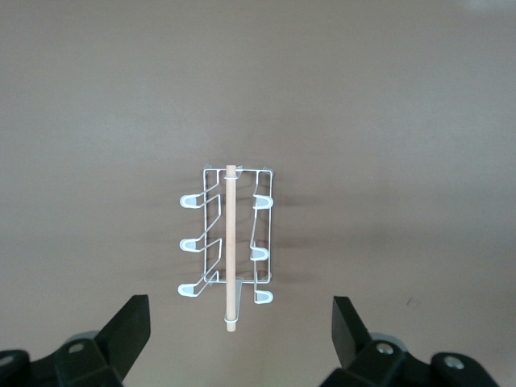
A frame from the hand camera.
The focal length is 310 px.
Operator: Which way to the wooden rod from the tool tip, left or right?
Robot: The wooden rod lies to the gripper's left.
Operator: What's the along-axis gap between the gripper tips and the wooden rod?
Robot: For the fingertips to be even with the wooden rod, the arm must advance 28.3 cm.
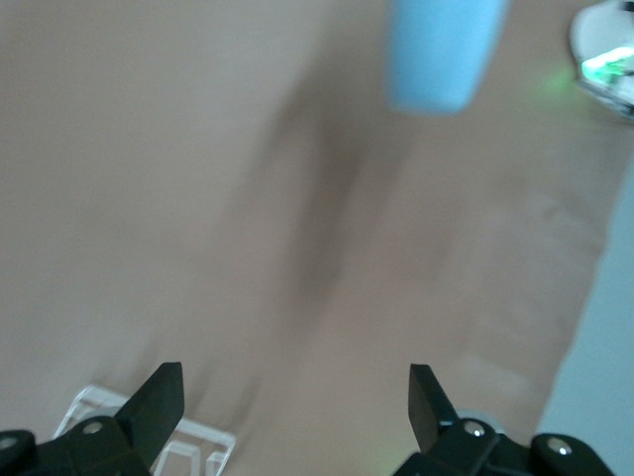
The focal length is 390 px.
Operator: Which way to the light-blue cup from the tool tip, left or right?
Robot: The light-blue cup lies to the gripper's right.
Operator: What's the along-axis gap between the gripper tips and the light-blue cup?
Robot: For the fingertips to be even with the light-blue cup, the arm must advance 17.1 cm.
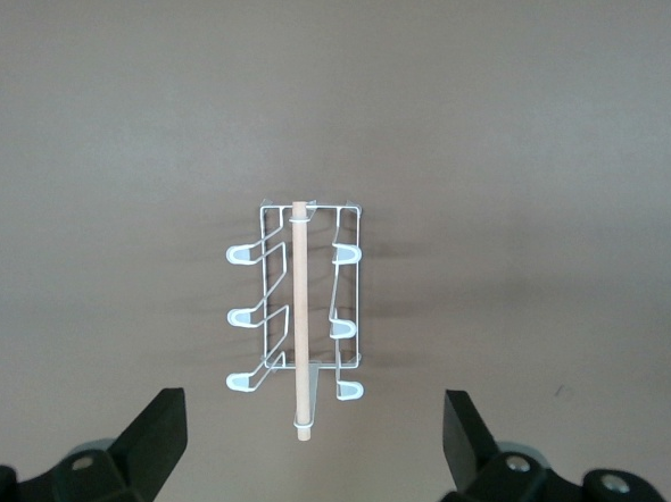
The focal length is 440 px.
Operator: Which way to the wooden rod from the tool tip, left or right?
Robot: The wooden rod lies to the gripper's left.
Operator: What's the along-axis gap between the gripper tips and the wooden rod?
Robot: For the fingertips to be even with the wooden rod, the arm must advance 26.6 cm.
